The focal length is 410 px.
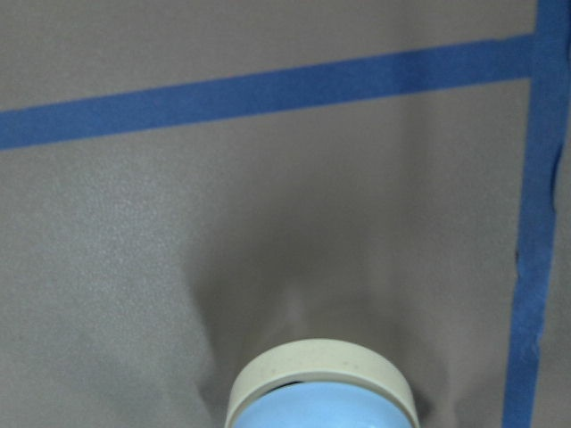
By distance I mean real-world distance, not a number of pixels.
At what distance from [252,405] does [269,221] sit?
55 millimetres

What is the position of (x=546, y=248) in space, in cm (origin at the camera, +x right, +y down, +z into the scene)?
(8.2, 1.0, 12.9)

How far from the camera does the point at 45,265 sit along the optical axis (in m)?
0.141

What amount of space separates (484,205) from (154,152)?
0.328ft

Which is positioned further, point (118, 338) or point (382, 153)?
point (118, 338)

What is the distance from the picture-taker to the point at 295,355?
13.1cm

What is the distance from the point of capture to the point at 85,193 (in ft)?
0.423

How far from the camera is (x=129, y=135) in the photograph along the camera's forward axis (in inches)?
4.75

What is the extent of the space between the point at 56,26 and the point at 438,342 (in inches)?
6.05

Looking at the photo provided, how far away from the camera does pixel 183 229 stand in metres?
0.133

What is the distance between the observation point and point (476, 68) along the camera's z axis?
109 mm

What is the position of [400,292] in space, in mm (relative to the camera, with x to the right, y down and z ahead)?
(38, 26, 139)

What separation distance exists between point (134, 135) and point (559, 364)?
164 mm

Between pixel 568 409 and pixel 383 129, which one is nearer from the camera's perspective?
pixel 383 129

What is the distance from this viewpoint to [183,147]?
12.2 centimetres

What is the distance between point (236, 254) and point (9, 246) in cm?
7.7

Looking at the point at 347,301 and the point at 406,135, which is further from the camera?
the point at 347,301

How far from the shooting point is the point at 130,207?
5.13 inches

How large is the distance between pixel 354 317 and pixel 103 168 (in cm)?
9.5

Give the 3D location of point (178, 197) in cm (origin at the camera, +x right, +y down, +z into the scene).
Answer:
(-3.3, -0.6, 12.8)

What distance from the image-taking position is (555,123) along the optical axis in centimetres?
11.4
